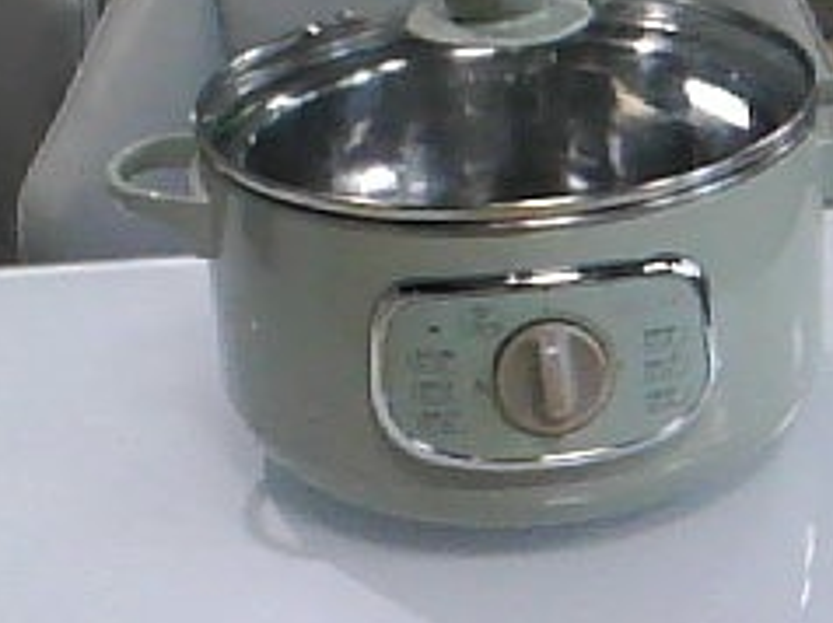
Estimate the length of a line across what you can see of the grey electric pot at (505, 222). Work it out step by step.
Real size ≈ 25.0 cm
Edge pixels: (195, 121), (814, 363)
Apparent size = √((814 − 195)² + (363 − 121)²) = 665 px
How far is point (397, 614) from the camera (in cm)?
62.0
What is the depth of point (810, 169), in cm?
62.8
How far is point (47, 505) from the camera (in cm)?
69.2
